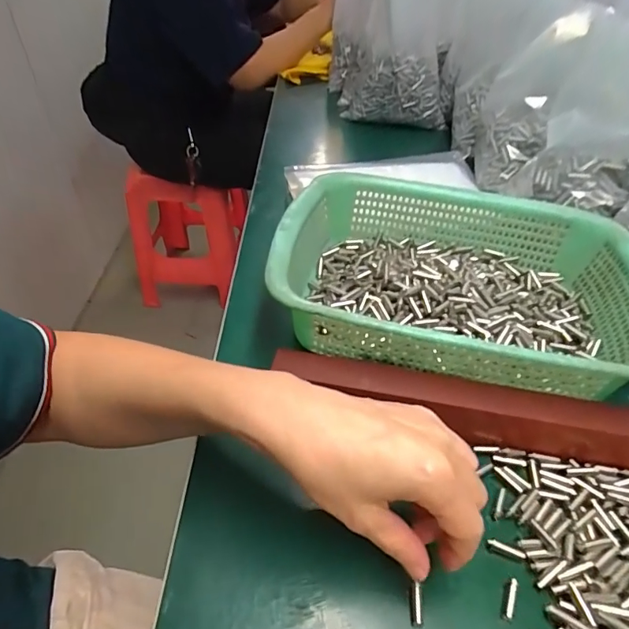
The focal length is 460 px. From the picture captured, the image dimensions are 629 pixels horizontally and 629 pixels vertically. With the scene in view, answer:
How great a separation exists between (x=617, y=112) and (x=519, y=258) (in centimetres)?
16.4

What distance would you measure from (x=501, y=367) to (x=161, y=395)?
0.225 meters

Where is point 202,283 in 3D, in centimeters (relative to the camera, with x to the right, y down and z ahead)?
(-36.0, -9.8, 146.4)

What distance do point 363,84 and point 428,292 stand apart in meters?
0.538

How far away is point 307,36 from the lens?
103.2 centimetres

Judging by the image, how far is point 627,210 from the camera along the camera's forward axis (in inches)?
16.95

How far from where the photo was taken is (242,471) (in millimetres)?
288

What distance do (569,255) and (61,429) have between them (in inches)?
18.13

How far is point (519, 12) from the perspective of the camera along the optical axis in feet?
2.036

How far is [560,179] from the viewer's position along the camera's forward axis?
0.479m

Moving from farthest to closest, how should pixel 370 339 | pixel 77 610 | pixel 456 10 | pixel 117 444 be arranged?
pixel 456 10
pixel 77 610
pixel 370 339
pixel 117 444

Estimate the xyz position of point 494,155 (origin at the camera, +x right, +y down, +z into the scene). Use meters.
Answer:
(0.231, -0.203, 0.599)

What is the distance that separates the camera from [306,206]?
41.3 cm

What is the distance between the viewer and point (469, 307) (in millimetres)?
365

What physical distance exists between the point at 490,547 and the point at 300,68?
103.8 cm

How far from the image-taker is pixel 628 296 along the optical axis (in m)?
0.376

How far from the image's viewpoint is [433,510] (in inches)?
8.11

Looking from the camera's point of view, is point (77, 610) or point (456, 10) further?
point (456, 10)

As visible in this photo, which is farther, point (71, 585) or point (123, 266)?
point (123, 266)

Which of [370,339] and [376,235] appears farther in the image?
[376,235]

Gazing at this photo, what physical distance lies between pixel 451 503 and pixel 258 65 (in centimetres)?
105.3

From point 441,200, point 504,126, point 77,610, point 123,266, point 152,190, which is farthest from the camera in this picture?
point 123,266

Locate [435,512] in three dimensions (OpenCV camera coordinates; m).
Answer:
(0.055, 0.091, 0.206)
